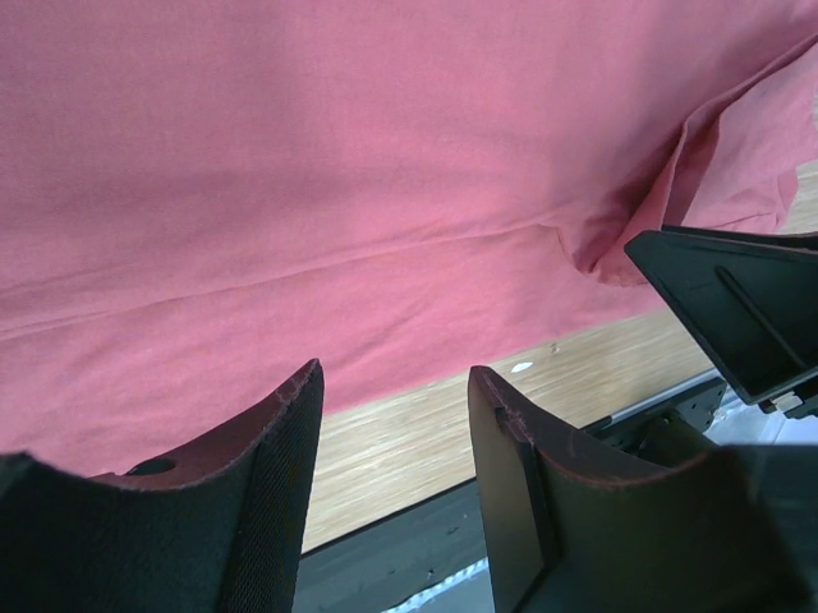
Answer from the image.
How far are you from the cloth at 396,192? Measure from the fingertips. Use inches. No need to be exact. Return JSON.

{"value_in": 4}

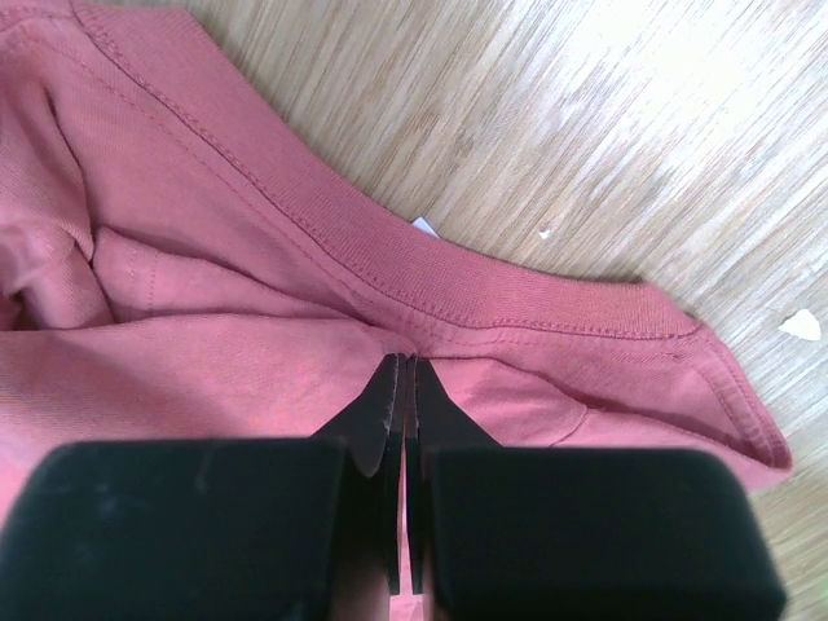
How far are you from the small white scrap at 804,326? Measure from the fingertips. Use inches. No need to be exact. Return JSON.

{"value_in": 5}

